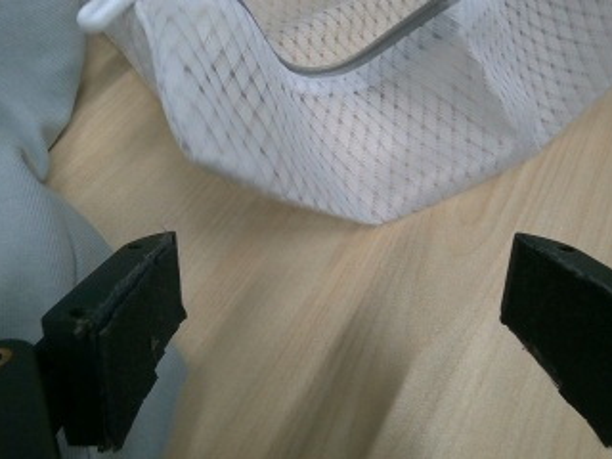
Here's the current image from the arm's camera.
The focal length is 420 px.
the surface at (410, 324) distance from viewpoint ... 13.4 cm
3D dist the surface at (461, 232) to the surface at (289, 234) ... 6.3 cm
range to the surface at (87, 297) ... 6.5 cm
the surface at (567, 79) range from camera ... 16.4 cm
more distant of the surface at (92, 308) / the surface at (289, 234) ... The surface at (289, 234)
